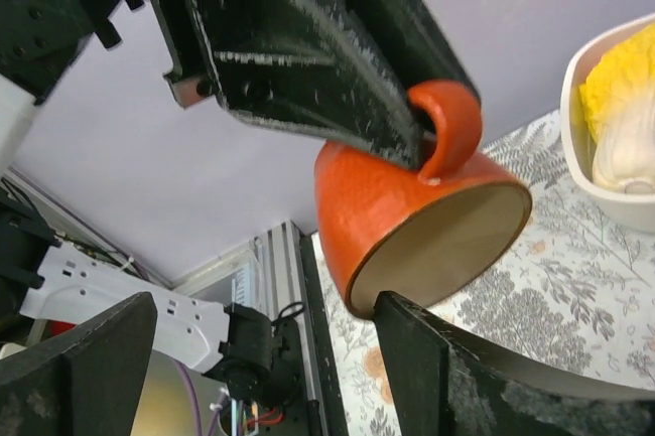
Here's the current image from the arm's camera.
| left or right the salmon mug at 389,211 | Right |
